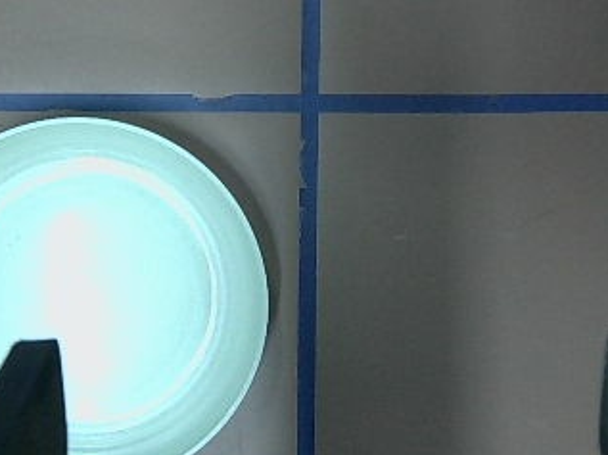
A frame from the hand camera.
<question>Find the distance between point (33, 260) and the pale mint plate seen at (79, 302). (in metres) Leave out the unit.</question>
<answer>0.034</answer>
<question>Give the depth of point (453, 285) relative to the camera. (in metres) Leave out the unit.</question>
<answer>0.504</answer>
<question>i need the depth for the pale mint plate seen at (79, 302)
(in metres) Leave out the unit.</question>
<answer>0.487</answer>
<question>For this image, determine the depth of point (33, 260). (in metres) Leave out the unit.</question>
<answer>0.481</answer>
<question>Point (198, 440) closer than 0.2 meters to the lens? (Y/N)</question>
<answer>N</answer>
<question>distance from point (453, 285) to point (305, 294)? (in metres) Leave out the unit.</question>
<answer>0.082</answer>
